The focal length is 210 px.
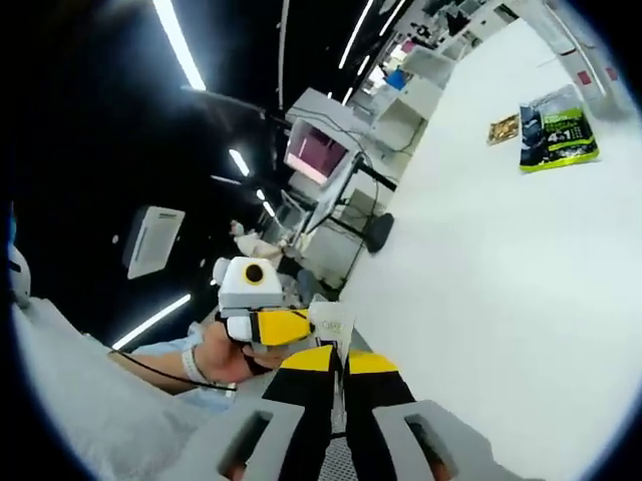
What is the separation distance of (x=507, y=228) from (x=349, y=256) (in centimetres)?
172.4

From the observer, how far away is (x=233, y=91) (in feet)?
6.976

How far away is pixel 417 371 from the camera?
0.185 metres

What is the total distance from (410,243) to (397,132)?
347.4 cm

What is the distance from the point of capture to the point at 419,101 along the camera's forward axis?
2.045m

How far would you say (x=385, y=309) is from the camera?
1.016 feet

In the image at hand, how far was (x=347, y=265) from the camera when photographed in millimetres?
1901

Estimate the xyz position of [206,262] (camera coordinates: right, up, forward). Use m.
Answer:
(-2.936, -0.236, 4.200)

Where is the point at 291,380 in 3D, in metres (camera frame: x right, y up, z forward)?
(-0.017, -0.050, 0.070)

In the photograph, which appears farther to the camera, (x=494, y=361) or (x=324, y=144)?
(x=324, y=144)

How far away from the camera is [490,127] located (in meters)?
0.243

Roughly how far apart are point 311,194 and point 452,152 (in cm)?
512.9

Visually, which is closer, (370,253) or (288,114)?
(370,253)

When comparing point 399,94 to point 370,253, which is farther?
point 399,94

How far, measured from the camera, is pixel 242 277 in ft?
0.736

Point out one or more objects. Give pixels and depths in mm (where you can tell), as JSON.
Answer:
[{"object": "monitor", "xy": [319, 152], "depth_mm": 717}, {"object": "small pale sachet", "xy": [331, 324], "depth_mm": 122}, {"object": "green packet", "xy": [558, 136]}, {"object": "small printed packet", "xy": [505, 127]}]

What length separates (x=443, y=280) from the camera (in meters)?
0.227

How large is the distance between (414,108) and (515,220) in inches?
115.34
